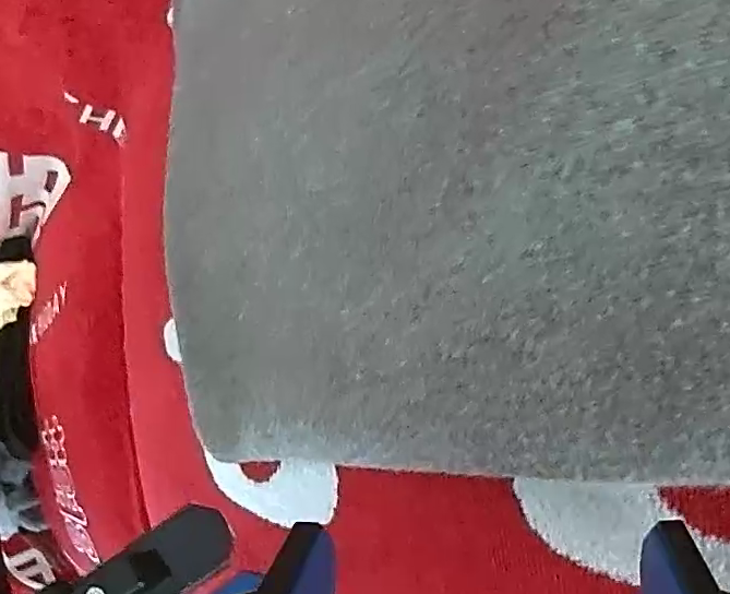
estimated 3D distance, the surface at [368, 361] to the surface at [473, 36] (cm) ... 8.3
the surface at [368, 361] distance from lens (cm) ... 17.0
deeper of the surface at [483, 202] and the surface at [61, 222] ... surface at [61, 222]
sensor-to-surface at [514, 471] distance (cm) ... 13.4
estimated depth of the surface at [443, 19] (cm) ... 13.8
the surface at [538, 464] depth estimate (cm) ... 12.7
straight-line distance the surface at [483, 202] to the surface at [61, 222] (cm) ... 68.2
